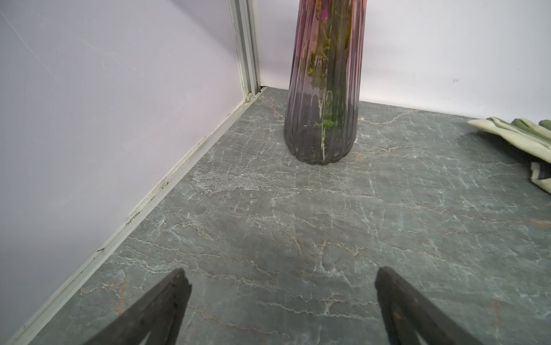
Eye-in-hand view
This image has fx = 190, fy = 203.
| the dark vase left or right of hand | Right |
| the dark vase forward offset from the gripper tips along the approach axis | 18cm |
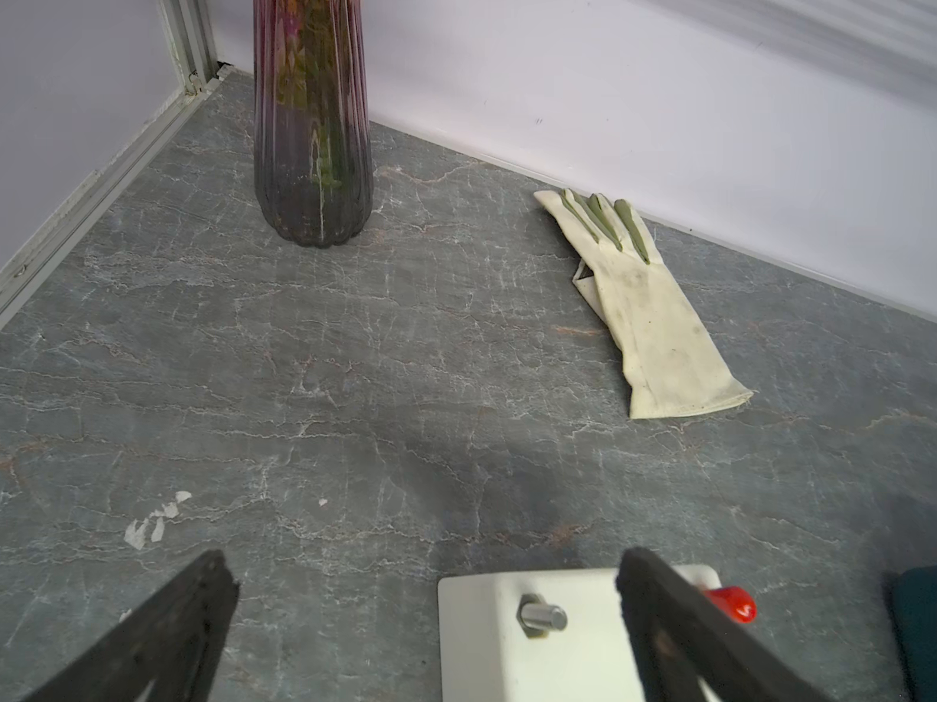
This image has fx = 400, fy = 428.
| the vase left or right of hand | Left |
| the vase forward offset from the gripper tips along the approach axis | 26cm |
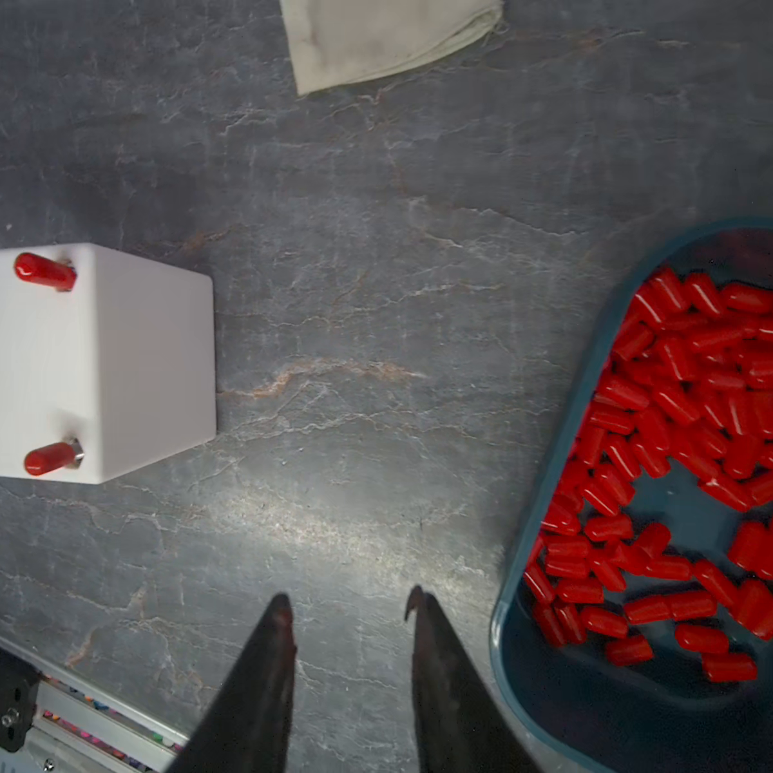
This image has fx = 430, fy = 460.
| the white box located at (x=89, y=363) left or right of hand | Left |
| the white box forward offset from the gripper tips along the approach axis | 12cm |
